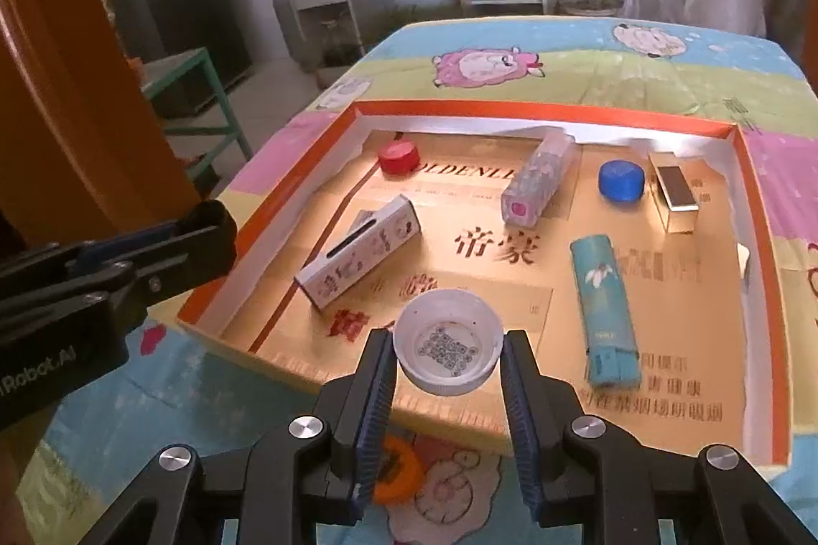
Is the white cap at pixel (445, 337) thinner than 2 inches across?

Yes.

Horizontally in the image, is the white cap at pixel (445, 337) on the left or the right of the teal lighter?

Left.

